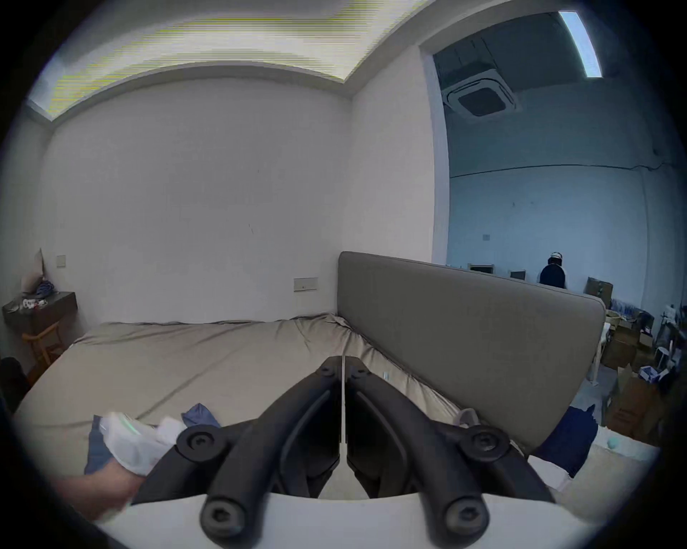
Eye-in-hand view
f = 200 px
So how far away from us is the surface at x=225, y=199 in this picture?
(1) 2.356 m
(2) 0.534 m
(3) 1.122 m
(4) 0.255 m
3
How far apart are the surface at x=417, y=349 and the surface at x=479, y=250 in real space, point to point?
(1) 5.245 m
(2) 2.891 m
1
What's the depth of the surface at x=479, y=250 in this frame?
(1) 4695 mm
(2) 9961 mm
1
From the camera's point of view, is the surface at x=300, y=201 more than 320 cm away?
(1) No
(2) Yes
1
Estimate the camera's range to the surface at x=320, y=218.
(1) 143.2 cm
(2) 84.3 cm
1
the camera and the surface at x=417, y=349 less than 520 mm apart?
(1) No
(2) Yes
1
